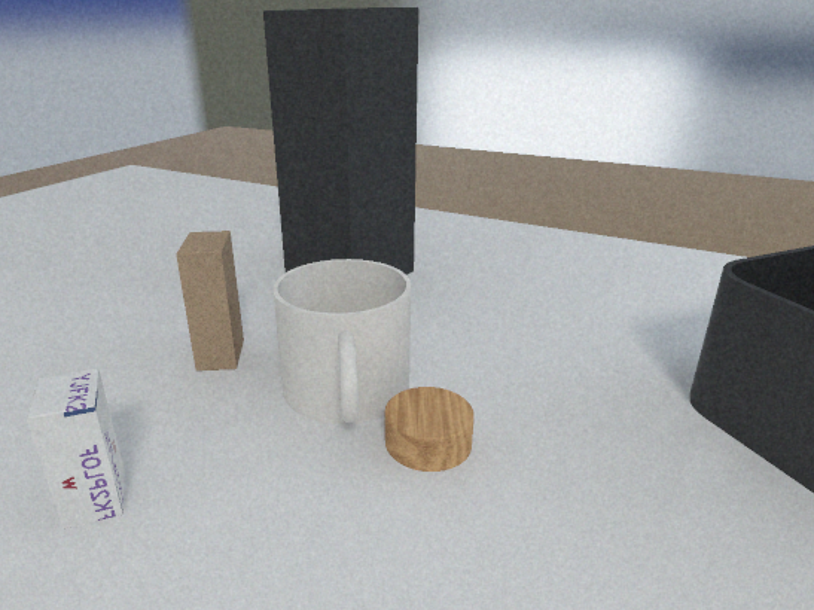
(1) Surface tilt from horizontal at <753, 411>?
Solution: About 90 degrees.
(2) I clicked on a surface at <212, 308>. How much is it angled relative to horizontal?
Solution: About 90 degrees.
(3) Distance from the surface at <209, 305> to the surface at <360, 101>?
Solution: About 205 millimetres.
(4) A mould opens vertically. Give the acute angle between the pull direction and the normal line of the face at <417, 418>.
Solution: About 0 degrees.
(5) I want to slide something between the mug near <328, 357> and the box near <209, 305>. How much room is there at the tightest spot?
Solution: About 41 millimetres.
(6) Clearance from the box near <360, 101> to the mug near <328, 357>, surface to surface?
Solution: About 92 millimetres.
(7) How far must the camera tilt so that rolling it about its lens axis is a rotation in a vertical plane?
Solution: About 26 degrees.
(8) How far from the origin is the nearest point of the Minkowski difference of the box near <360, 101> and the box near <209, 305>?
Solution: About 109 millimetres.
